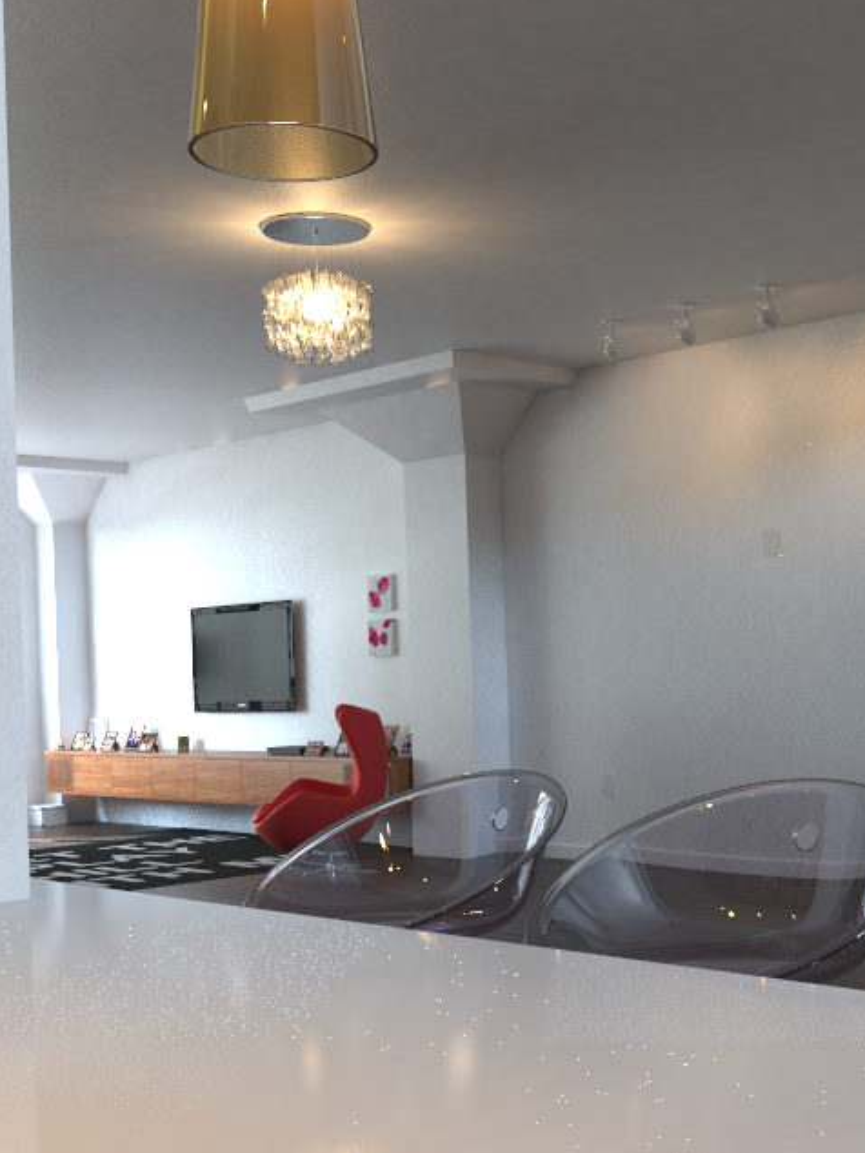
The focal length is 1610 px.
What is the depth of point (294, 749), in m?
11.562
